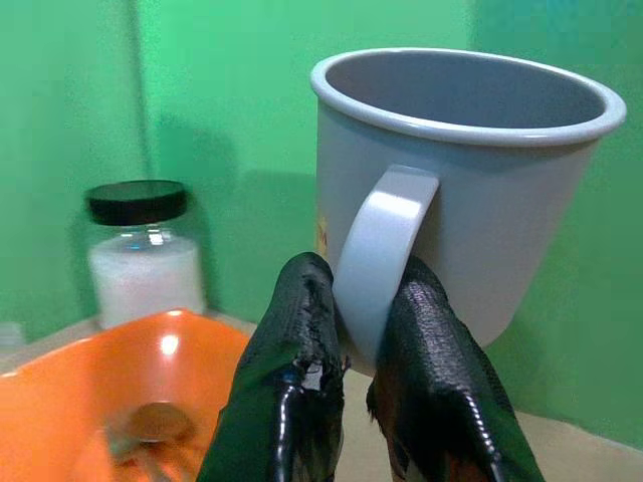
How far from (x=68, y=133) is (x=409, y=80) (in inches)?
15.67

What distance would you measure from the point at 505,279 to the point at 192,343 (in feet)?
0.962

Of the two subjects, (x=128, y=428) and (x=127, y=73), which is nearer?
(x=128, y=428)

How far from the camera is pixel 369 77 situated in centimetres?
13.9

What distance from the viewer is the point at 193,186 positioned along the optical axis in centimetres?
45.3

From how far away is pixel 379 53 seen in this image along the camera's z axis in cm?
13.8

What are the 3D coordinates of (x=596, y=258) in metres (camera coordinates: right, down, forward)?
(0.185, 0.014, 0.273)

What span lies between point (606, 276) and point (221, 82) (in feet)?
1.190

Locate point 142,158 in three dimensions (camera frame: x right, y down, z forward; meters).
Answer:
(-0.211, -0.093, 0.475)

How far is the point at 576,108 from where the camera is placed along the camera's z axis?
0.120 meters

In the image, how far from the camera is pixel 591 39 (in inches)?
9.48

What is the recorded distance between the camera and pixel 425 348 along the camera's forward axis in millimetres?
62

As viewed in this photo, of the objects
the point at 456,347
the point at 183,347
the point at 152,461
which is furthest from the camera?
the point at 183,347

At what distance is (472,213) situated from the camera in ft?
0.283

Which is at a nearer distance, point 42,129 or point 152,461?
point 152,461

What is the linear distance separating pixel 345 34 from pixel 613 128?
27.2cm

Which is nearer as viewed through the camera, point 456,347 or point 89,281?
point 456,347

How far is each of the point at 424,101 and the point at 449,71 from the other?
1.3 centimetres

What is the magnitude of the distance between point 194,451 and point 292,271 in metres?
0.253

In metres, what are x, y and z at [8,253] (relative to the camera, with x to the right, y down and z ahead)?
(-0.301, 0.016, 0.389)

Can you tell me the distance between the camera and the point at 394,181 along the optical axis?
82mm

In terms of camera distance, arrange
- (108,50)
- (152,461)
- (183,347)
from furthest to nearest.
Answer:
1. (108,50)
2. (183,347)
3. (152,461)

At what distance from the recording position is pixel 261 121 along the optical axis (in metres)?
0.385
